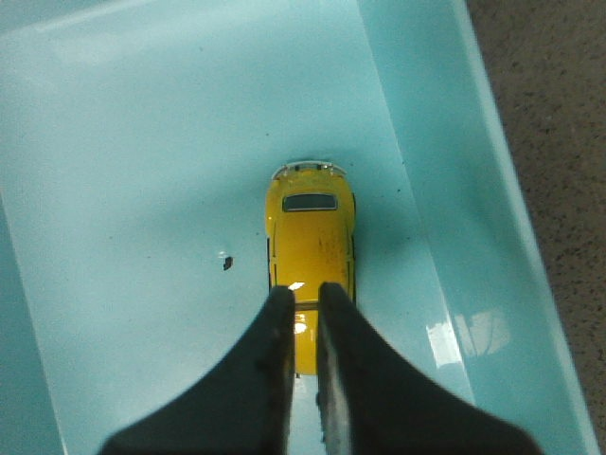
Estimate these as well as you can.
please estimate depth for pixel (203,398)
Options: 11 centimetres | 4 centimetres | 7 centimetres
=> 7 centimetres
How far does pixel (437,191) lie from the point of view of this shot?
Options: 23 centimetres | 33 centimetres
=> 23 centimetres
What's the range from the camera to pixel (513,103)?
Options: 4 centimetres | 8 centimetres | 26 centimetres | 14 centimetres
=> 26 centimetres
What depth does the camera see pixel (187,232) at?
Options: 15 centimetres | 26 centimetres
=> 26 centimetres
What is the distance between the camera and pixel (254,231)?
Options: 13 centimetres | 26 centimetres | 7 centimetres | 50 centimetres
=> 26 centimetres
